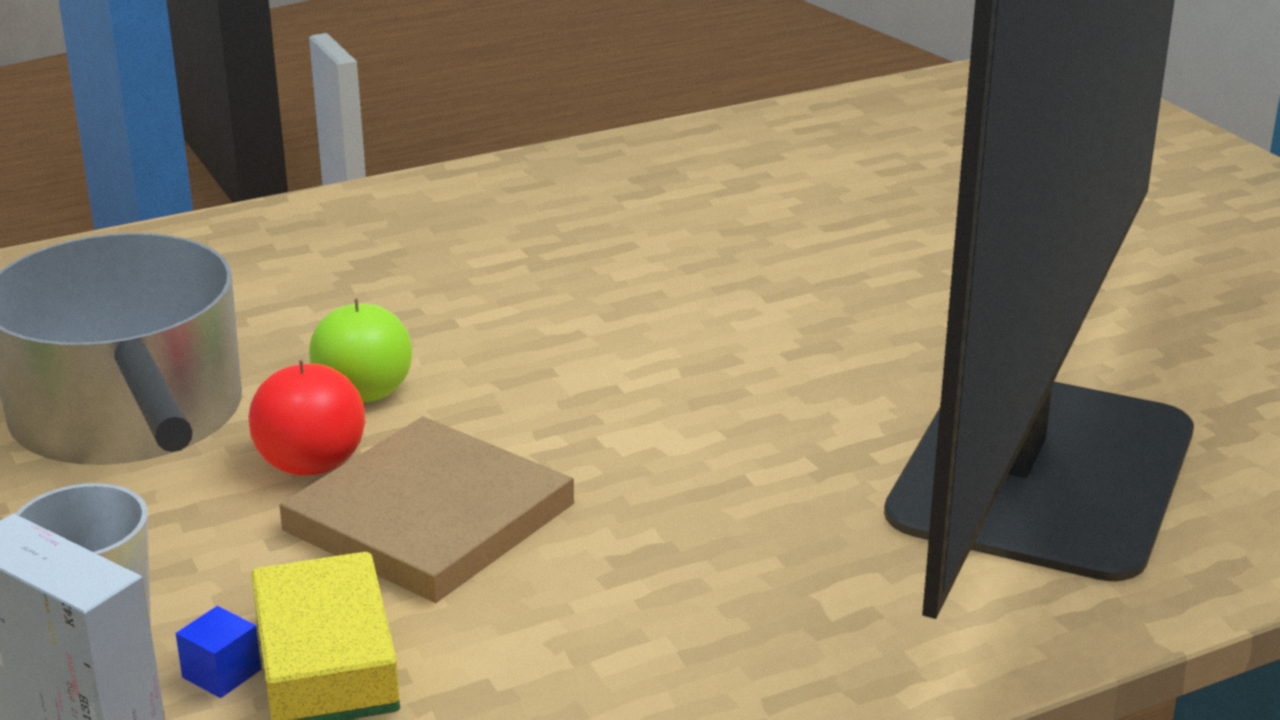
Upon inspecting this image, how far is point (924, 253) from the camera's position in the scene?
1593 millimetres

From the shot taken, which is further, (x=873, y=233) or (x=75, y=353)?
(x=873, y=233)

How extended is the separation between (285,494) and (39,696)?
0.362m

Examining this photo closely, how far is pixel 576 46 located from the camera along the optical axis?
186.96 inches

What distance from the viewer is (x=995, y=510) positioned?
124.3 cm

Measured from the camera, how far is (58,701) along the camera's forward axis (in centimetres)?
91.9

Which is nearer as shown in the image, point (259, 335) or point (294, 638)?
point (294, 638)

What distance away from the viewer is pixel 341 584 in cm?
112.8

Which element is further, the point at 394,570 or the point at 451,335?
the point at 451,335

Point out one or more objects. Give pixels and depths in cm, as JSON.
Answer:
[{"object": "pot", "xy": [90, 379], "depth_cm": 127.7}, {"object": "monitor", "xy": [1033, 297], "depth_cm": 110.1}]

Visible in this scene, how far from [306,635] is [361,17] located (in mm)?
4024

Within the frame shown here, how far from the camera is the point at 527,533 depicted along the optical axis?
1232 mm

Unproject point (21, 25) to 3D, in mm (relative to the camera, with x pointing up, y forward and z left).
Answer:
(804, 4626, 1487)

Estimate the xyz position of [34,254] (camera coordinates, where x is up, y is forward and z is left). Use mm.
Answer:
(76, 1381, 435)

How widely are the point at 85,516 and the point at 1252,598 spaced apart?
69.7cm

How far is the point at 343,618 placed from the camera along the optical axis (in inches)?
43.29

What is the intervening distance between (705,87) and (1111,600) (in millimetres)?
3426

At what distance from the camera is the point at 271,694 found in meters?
1.057
